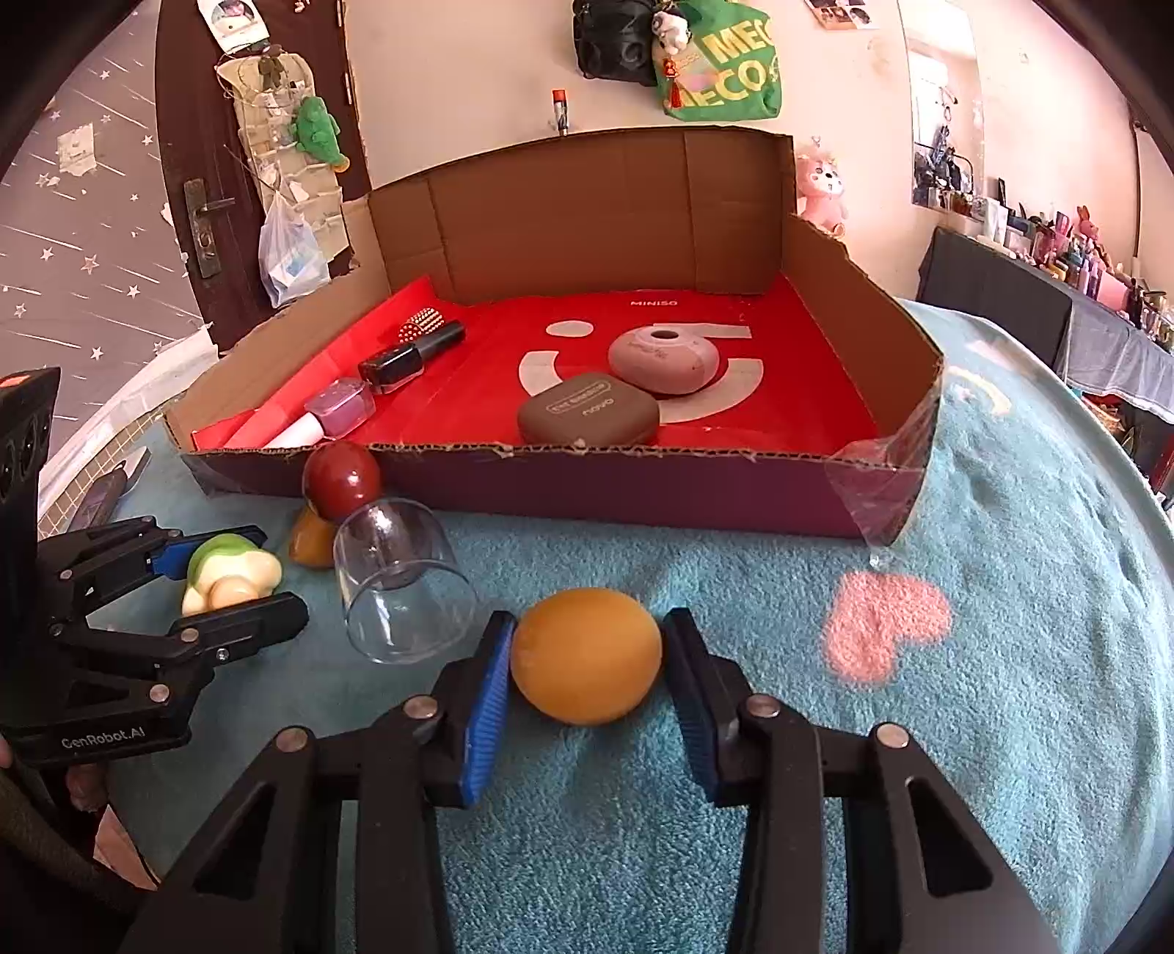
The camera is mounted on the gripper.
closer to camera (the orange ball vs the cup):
the orange ball
